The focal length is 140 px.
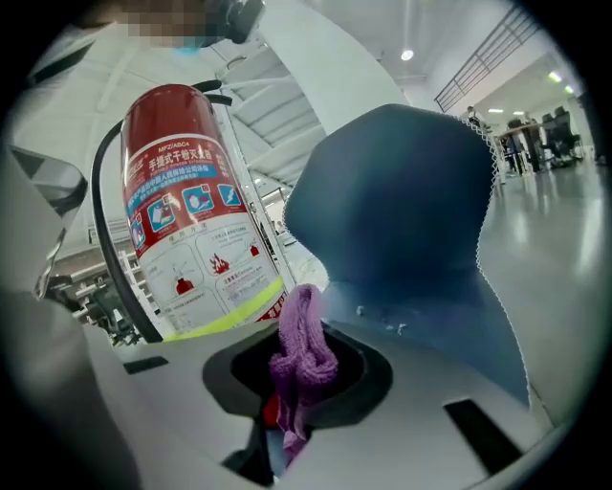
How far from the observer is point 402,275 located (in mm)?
263

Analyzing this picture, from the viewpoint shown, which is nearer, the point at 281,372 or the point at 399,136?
the point at 281,372

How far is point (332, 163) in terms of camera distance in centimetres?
31.2

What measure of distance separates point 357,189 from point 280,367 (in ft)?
1.033

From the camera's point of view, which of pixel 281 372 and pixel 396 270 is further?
pixel 396 270

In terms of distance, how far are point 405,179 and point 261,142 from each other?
1233 millimetres

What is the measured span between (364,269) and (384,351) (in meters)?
0.274

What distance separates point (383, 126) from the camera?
22.5 cm

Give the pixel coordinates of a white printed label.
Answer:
(186, 233)

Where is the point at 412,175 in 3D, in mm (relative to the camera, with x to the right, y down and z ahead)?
(195, -129, 209)

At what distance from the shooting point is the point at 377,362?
0.170 ft

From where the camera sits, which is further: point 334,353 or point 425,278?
point 425,278

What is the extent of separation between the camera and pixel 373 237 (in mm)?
286

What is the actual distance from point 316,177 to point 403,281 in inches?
12.25

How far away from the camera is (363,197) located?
280 millimetres

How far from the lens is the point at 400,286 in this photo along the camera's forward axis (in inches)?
10.27

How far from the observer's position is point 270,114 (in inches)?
30.35

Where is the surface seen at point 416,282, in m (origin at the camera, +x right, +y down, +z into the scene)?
(0.224, 0.071, 0.242)
